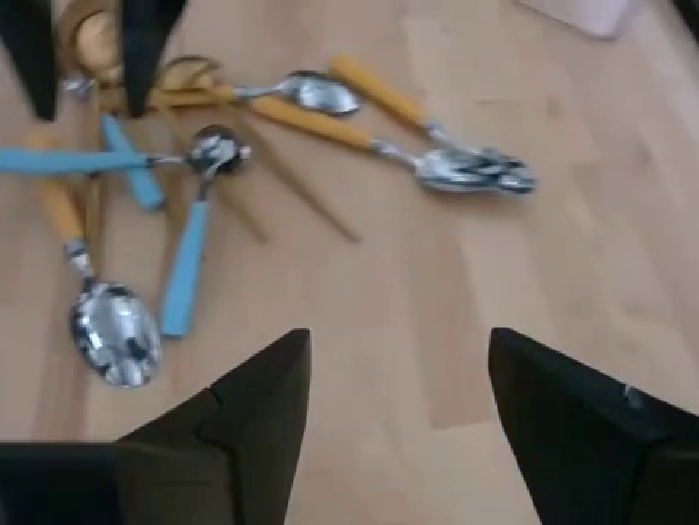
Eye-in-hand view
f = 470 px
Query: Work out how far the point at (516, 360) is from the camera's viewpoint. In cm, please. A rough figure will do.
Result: From the viewpoint of this photo, the point at (516, 360) is 9 cm away.
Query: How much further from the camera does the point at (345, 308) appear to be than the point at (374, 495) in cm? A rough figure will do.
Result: Along the viewing axis, the point at (345, 308) lies beyond the point at (374, 495) by 4 cm.
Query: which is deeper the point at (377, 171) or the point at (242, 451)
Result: Between the point at (377, 171) and the point at (242, 451), the object deeper in the scene is the point at (377, 171).
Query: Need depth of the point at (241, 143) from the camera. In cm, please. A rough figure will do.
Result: The image puts the point at (241, 143) at a depth of 34 cm.
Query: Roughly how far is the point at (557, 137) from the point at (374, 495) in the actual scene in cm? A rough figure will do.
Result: The direct distance between the point at (557, 137) and the point at (374, 495) works out to 30 cm.
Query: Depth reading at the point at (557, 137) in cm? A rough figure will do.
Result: The distance between the lens and the point at (557, 137) is 38 cm.
